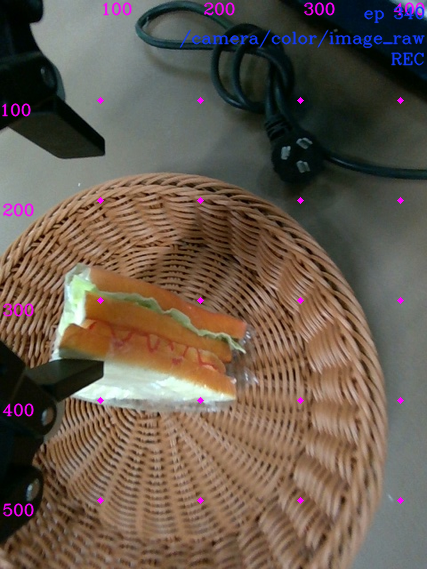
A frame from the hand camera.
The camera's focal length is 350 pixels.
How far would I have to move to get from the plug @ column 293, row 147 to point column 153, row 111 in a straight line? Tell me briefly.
Close to 14.0 centimetres.
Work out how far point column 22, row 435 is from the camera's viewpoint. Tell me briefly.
Maybe 9.8 centimetres.
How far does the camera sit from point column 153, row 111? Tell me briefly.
30.5 centimetres from the camera.
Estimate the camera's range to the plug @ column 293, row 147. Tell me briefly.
About 23.8 centimetres from the camera.
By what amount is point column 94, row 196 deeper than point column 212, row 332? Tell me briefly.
3.7 centimetres behind.
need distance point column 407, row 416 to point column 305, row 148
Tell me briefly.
About 19.0 centimetres.
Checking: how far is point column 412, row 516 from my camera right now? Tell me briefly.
It's roughly 21.1 centimetres from the lens.
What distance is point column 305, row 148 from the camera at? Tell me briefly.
Roughly 23.7 centimetres.
